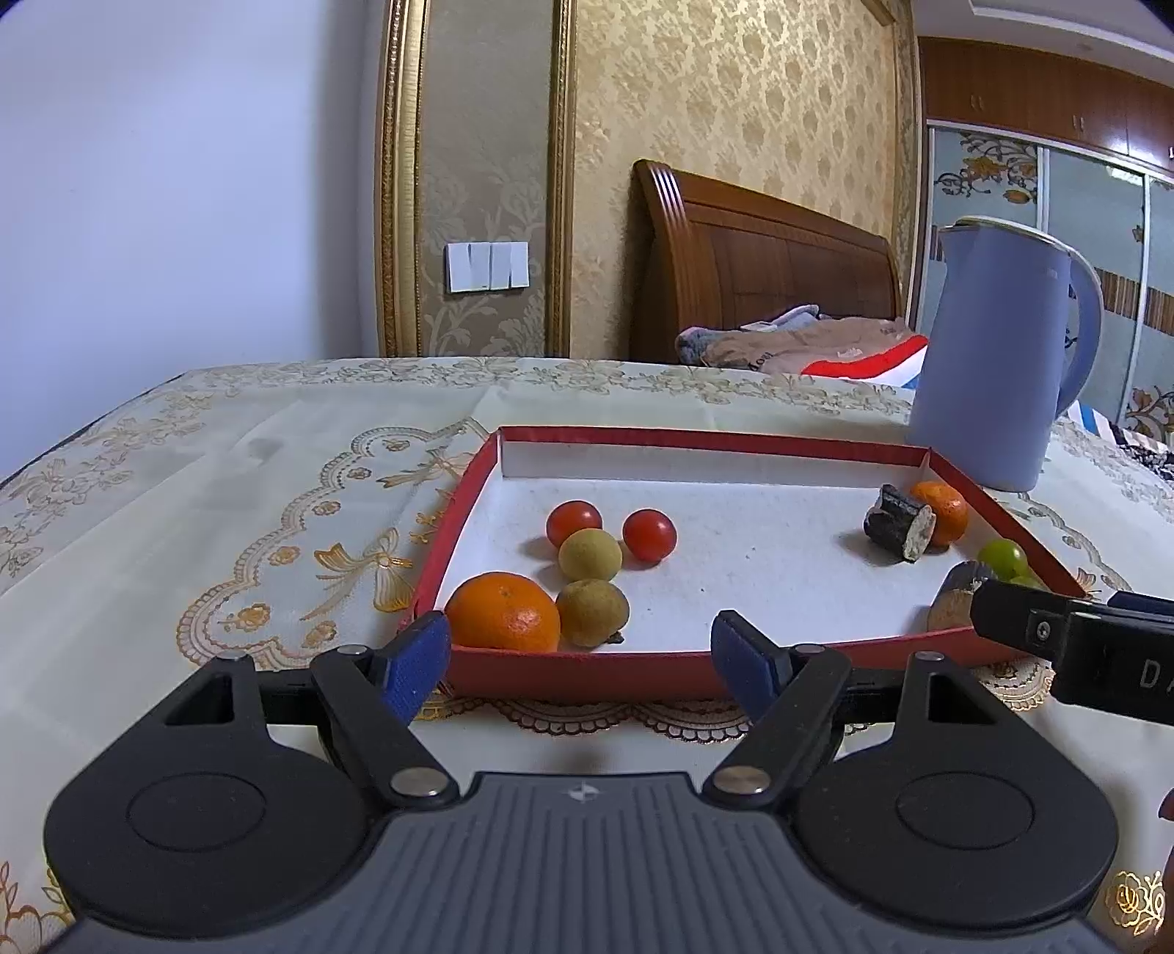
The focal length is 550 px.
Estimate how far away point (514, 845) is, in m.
0.049
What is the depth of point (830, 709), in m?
0.076
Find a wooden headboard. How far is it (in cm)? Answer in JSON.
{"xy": [735, 256], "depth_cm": 136.3}
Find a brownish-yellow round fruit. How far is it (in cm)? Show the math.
Position in the image: (588, 555)
Edges: (558, 554), (621, 554)
Span in pixels = 621 - 558 = 63 px
True span ≈ 2.9 cm
Distance = focal length × true span / span in pixels = 550 × 2.9 / 63 = 25.3 cm
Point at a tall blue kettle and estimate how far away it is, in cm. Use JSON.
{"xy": [992, 385], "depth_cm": 37.1}
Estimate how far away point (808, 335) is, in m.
1.365
